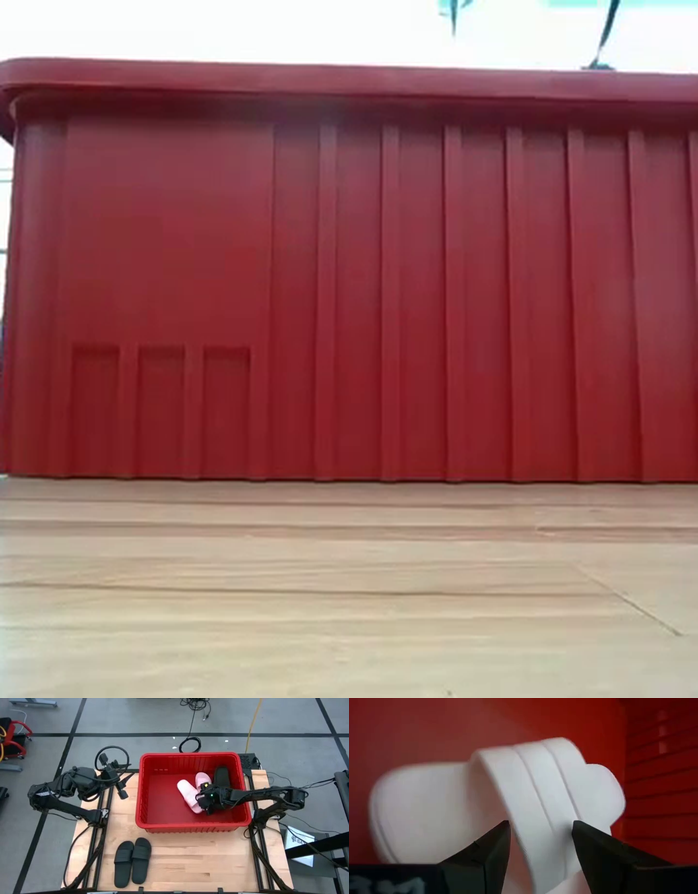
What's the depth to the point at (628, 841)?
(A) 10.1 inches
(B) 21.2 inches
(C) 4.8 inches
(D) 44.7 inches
(A)
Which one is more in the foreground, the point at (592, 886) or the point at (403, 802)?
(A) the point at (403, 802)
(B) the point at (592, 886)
(B)
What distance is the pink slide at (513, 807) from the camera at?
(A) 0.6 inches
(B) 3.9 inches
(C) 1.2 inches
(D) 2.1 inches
(B)
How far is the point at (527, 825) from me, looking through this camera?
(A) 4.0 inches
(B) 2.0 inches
(A)
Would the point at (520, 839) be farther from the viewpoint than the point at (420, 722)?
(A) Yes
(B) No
(B)
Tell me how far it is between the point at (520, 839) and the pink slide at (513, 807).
0.7 inches
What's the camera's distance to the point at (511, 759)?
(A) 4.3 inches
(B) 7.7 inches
(A)
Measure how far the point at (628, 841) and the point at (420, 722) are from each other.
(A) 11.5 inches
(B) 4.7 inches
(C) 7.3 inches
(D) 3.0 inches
(A)
